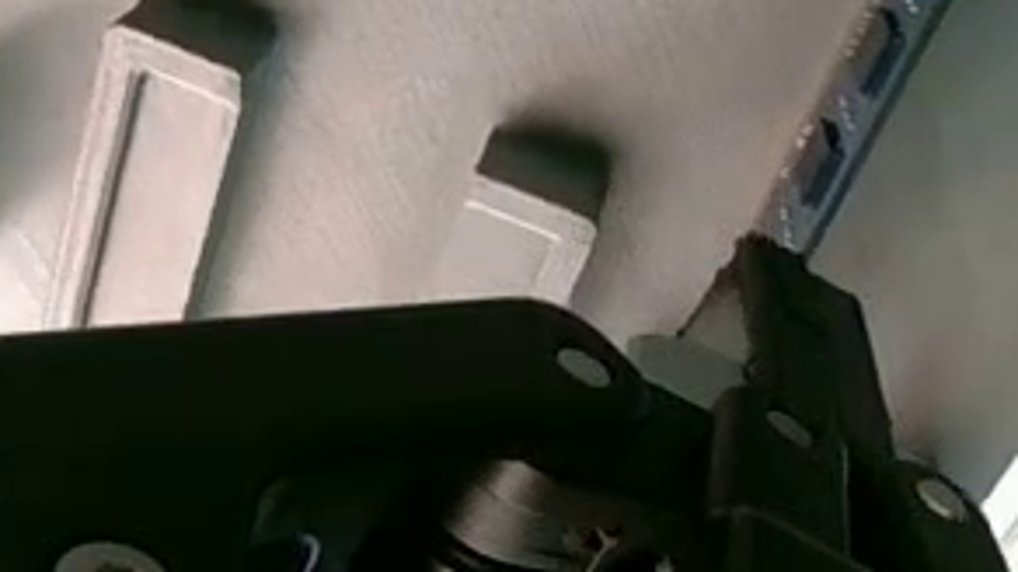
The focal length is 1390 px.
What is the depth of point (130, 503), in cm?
8.3
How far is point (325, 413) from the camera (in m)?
0.098
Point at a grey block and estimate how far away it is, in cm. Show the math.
Location: (176, 68)
Opposite edges: (82, 145), (219, 187)
Apparent size = √((219 − 82)² + (187 − 145)²) = 143 px
Real size ≈ 1.7 cm
Distance = focal length × real size ÷ apparent size = 1390 × 1.7 ÷ 143 = 16.5 cm
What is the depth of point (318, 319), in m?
0.108
